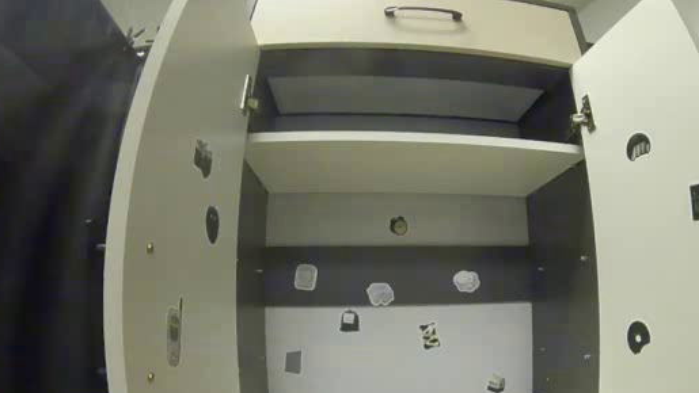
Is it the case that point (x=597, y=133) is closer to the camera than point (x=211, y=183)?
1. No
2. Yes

1

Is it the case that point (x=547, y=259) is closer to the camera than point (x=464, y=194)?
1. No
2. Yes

2

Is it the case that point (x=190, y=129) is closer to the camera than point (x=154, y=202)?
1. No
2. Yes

1

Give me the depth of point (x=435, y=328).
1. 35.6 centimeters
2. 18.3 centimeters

1

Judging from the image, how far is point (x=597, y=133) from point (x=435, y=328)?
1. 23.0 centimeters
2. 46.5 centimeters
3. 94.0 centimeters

1

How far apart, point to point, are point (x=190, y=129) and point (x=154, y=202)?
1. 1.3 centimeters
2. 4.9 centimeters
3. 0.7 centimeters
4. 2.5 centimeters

2

